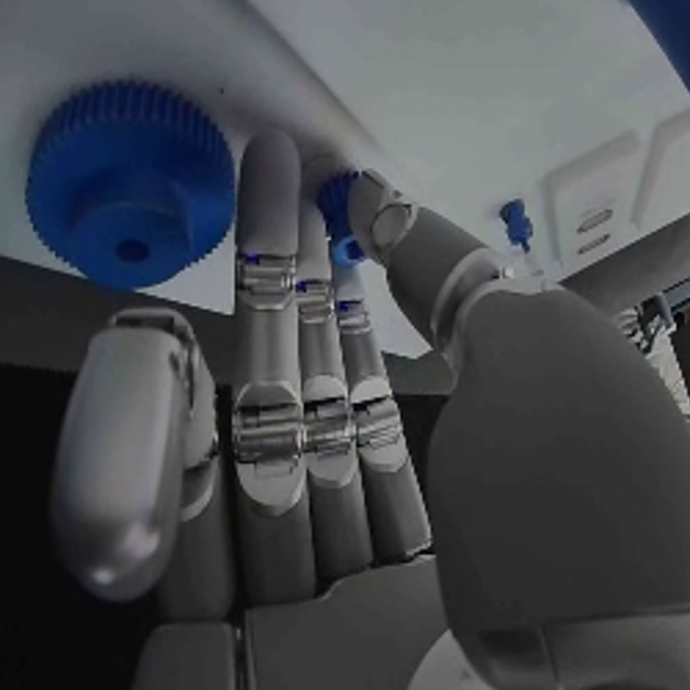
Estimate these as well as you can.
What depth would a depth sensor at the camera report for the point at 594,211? It's 17.3 cm away.
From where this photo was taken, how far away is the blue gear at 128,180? The blue gear at 128,180 sits about 8.3 cm away.
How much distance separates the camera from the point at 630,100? The point at 630,100 sits about 10.7 cm away.
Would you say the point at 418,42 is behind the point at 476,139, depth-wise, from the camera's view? nope
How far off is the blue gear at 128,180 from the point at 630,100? Somewhere around 17.4 cm.
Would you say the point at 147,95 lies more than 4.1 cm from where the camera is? yep
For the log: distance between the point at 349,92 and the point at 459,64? I'd say 3.1 cm.
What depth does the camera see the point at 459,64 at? It's about 8.8 cm away.
